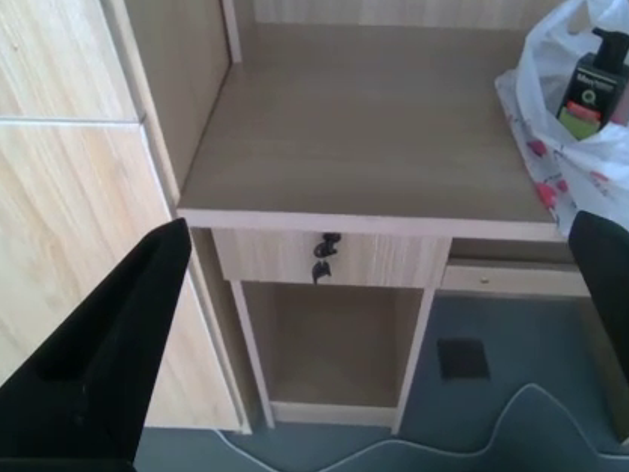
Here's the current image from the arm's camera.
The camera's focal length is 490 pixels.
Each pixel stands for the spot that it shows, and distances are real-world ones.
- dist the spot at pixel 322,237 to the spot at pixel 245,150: 6 inches
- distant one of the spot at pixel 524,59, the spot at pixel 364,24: the spot at pixel 364,24
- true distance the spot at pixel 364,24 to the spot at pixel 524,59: 12 inches
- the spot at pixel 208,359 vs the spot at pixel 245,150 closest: the spot at pixel 245,150
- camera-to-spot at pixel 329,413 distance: 40 inches
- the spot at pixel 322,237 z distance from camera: 23 inches
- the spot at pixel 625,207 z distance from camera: 19 inches
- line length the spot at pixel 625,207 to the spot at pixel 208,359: 24 inches
